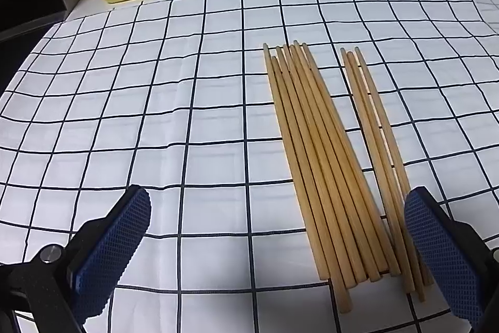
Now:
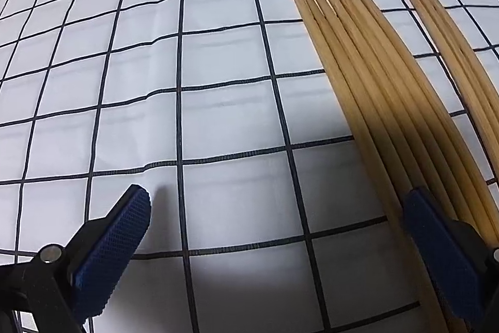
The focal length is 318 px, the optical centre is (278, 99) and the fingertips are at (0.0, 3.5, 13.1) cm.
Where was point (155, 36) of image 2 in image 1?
[180, 78]
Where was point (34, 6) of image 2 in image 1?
[96, 49]
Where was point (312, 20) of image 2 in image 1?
[272, 74]
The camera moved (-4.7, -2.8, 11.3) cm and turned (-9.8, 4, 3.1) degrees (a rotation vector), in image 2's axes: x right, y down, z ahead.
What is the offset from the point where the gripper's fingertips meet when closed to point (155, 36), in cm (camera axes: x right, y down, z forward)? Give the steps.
In image 1: (180, 78)
Lens distortion: small
With the camera's turn undone = (180, 78) rotated by (9.8, -4, -3.1) degrees = (150, 27)
Shift in y = 27 - 36 = -9 px, too small to triangulate
Depth ≈ 17.3 cm
Right of the camera ≈ -7.1 cm
Down from the camera ≈ -3.6 cm
Offset = (right, down, depth) - fingertips = (-7.1, -3.6, 17.3) - (0.0, 3.5, 13.1) = (-7.1, -7.1, 4.2) cm
If I closed now, would that point be between the fingertips? no
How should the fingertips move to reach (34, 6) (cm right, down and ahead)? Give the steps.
In image 1: (96, 49)
Lens distortion: too large to triangulate
Depth ≈ 20.0 cm
Right of the camera ≈ -20.5 cm
Down from the camera ≈ -7.7 cm
Offset = (right, down, depth) - fingertips = (-20.5, -7.7, 20.0) - (0.0, 3.5, 13.1) = (-20.5, -11.2, 6.9) cm
If I closed now, would that point be between the fingertips? no
